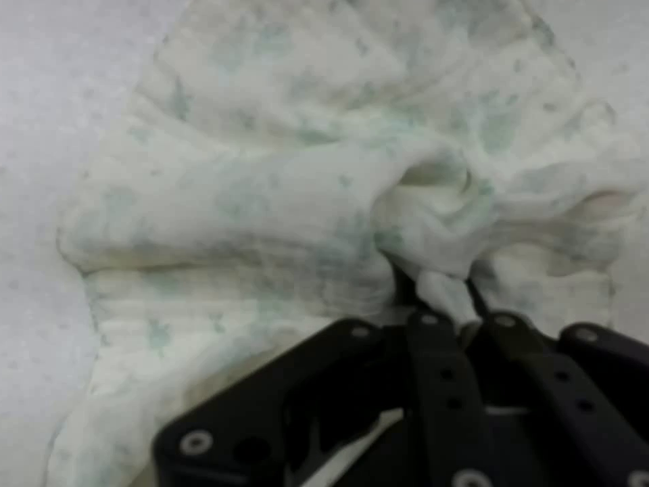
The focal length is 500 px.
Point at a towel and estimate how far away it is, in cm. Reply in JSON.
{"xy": [239, 196], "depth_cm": 14.2}
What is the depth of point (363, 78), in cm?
14.3
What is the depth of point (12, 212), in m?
0.159
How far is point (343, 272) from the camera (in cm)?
14.5
